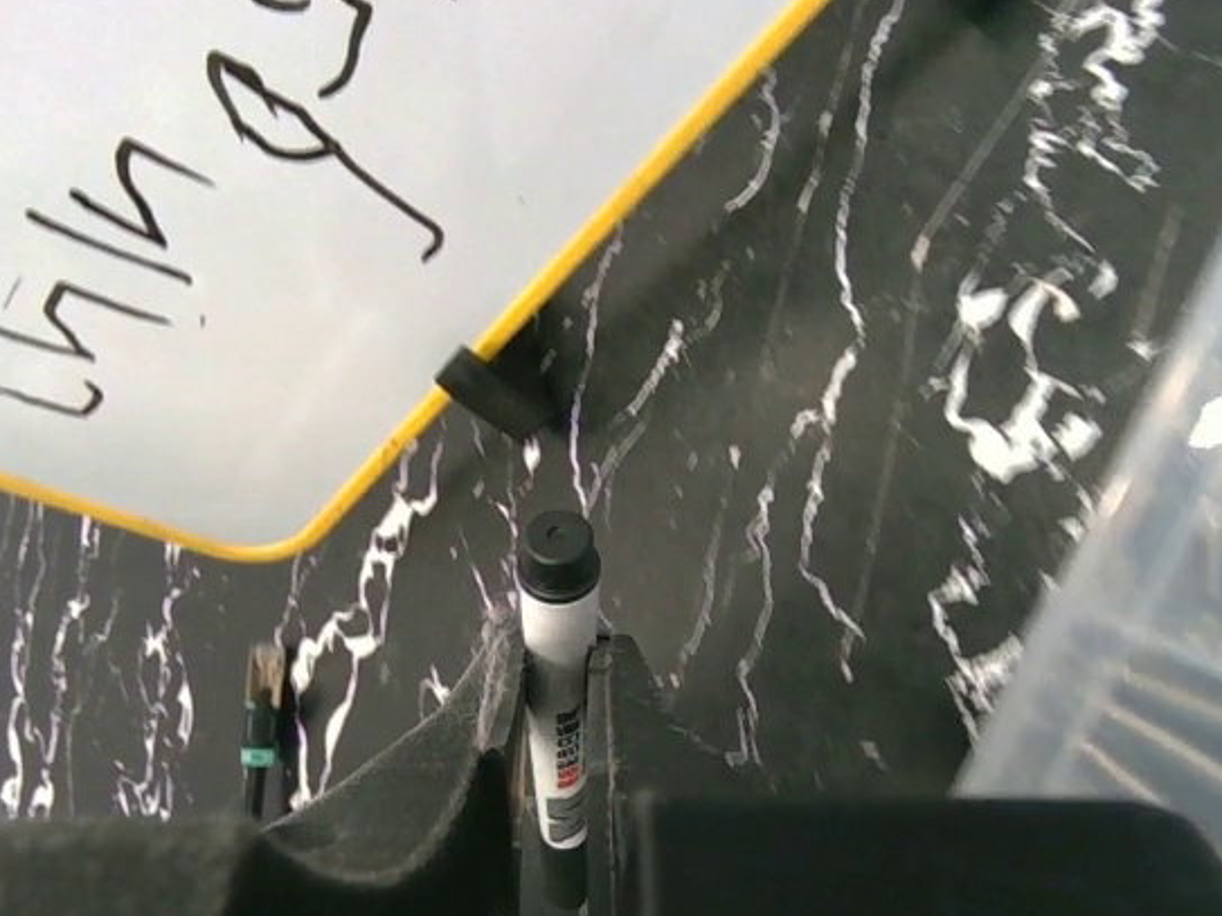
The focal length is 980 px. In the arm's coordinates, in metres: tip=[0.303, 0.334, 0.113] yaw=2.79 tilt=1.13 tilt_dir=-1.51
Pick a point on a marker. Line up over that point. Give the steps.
Marker: at (554, 541)
Going straight down, the gripper lands at: (847, 648)
Error right in the image ≈ 0.017 m (measured parallel to the ground, though from here the point appears left of the landing spot)
Error up in the image ≈ 0.015 m
Image right, in the arm's axes = (cos(yaw), sin(yaw)) = (cos(2.79), sin(2.79)) = (-0.939, 0.344)
Image up, in the arm's axes = (-sin(yaw), cos(yaw)) = (-0.344, -0.939)
Move = error right × image right + error up × image up = 0.017 × (-0.939, 0.344) + 0.015 × (-0.344, -0.939) = (-0.021, -0.008) m
New position = tip + move = (0.303, 0.334) + (-0.021, -0.008) = (0.282, 0.326) m
Distance to move = √((-0.021)² + (-0.008)²) = 0.022 m
Already lined up (within 0.02 m)? 0.022 ≥ 0.02, so no
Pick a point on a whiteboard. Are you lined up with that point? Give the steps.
Whiteboard: at (97, 237)
Going straight down, the gripper lands at: (847, 648)
Error right in the image ≈ -0.127 m
Error up in the image ≈ 0.095 m
Image right, in the arm's axes = (cos(yaw), sin(yaw)) = (cos(2.79), sin(2.79)) = (-0.939, 0.344)
Image up, in the arm's axes = (-sin(yaw), cos(yaw)) = (-0.344, -0.939)
Move = error right × image right + error up × image up = -0.127 × (-0.939, 0.344) + 0.095 × (-0.344, -0.939) = (0.087, -0.133) m
New position = tip + move = (0.303, 0.334) + (0.087, -0.133) = (0.390, 0.201) m
Distance to move = √(0.087² + (-0.133)²) = 0.159 m
Lined up (within 0.02 m)? 0.159 ≥ 0.02, so no
